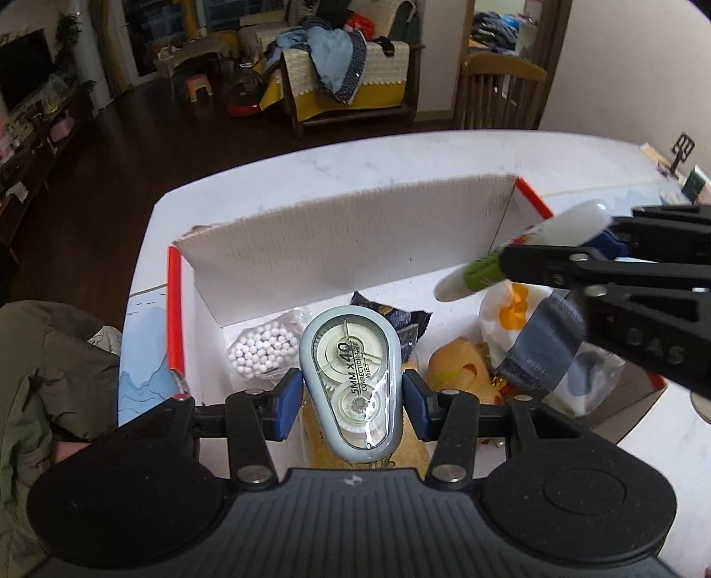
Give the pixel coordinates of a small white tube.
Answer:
[573,225]

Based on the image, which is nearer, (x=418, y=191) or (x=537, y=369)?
(x=537, y=369)

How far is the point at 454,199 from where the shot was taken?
0.250 meters

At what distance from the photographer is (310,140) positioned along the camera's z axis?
1751 millimetres

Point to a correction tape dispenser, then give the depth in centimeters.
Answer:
(351, 378), 14.7 centimeters

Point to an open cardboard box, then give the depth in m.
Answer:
(355, 249), 0.263 m

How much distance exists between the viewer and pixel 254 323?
28.4cm

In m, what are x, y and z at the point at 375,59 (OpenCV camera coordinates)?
(0.121, -1.263, 1.446)

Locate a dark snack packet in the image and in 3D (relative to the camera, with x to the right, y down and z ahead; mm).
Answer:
(400, 315), at (36, 14, 251)

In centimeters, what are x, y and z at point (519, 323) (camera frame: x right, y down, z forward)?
(11.3, 1.7, 20.6)

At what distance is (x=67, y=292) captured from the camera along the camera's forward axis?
1164 mm

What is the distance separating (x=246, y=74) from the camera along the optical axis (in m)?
1.986

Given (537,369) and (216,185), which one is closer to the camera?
(537,369)

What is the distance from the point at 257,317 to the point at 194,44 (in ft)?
11.728

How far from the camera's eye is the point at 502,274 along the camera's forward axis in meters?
0.154

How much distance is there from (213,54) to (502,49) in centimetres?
271.5

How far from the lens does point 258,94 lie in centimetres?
199.0

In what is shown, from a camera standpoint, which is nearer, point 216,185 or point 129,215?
point 216,185

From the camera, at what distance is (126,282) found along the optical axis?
3.938 feet

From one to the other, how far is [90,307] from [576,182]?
5.503 ft

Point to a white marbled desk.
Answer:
(400, 151)

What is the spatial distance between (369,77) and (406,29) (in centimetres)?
41.7
